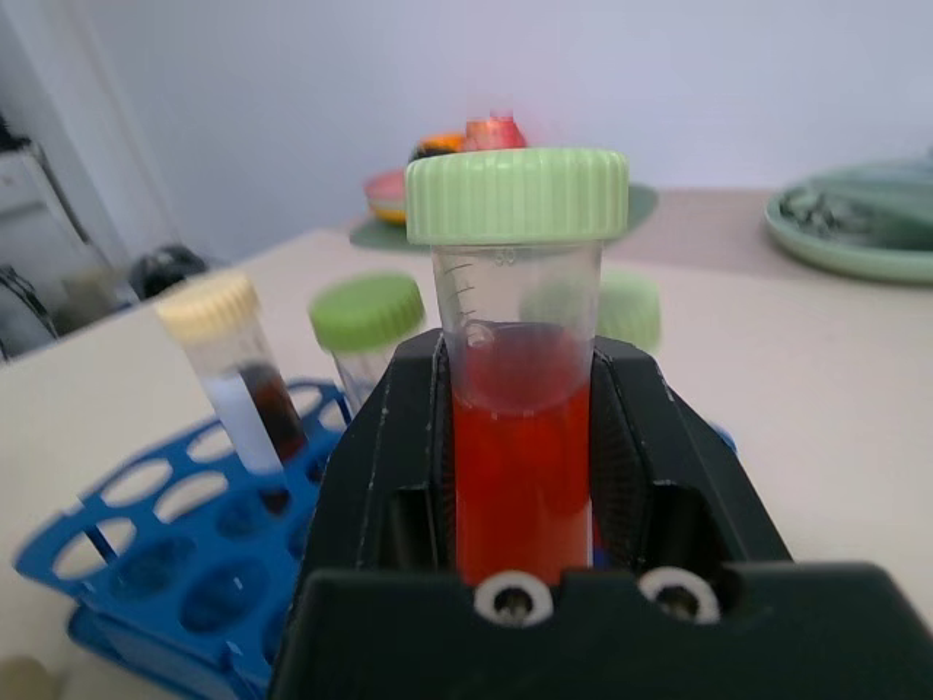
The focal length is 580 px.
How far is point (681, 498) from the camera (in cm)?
6.4
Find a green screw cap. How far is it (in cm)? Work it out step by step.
Location: (368, 312)
Edges: (313, 330), (418, 295)
Apparent size = sqrt((418 - 313)**2 + (330 - 295)**2) = 111 px
True size ~ 3.2 cm
Distance from the camera = focal length * true size / apparent size = 580 * 3.2 / 111 = 16.7 cm
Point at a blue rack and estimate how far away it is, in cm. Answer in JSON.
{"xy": [185, 608], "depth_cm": 16.9}
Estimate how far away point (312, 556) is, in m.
0.064
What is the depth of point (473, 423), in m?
0.088
